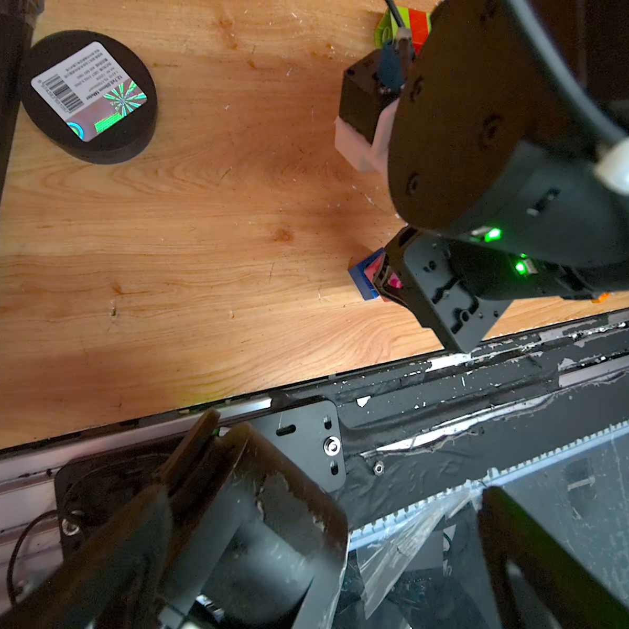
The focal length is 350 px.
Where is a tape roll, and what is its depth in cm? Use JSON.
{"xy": [90, 99], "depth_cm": 24.0}
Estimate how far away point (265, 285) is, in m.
0.29
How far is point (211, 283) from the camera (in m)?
0.28
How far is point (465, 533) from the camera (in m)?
0.33
